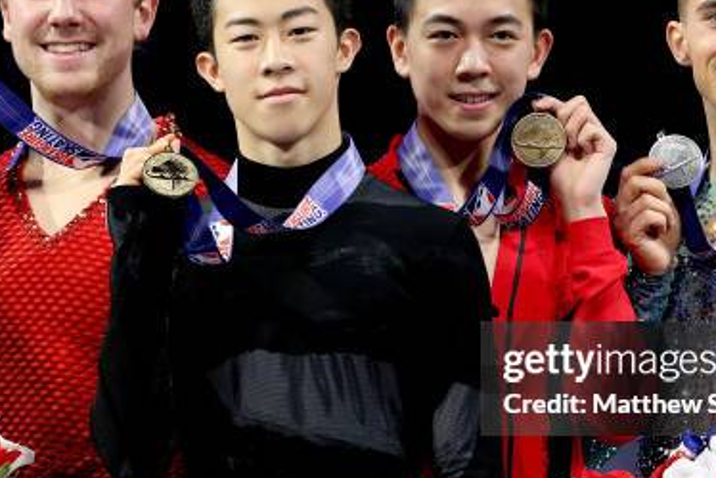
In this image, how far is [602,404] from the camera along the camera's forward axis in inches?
294

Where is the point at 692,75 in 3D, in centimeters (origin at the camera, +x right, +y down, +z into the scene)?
(76, -37, 790)

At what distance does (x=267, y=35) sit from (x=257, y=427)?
31.6 inches

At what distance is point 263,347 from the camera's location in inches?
272

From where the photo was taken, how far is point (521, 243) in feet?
24.5

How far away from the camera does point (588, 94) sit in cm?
802

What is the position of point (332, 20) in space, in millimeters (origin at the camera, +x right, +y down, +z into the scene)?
(-53, -452, 7142)

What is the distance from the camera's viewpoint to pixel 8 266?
7371mm

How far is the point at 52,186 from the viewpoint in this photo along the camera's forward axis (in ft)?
24.9

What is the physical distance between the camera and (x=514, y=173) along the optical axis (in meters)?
7.48

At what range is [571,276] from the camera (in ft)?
23.8

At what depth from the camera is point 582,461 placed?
7571 millimetres

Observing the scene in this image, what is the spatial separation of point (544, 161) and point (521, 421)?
56cm

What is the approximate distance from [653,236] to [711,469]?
753mm

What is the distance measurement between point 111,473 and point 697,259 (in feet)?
4.87

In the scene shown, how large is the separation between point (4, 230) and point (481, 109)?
1061mm

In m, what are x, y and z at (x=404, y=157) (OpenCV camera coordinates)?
(0.10, -0.18, 7.61)

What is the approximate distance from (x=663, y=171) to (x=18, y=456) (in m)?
1.50
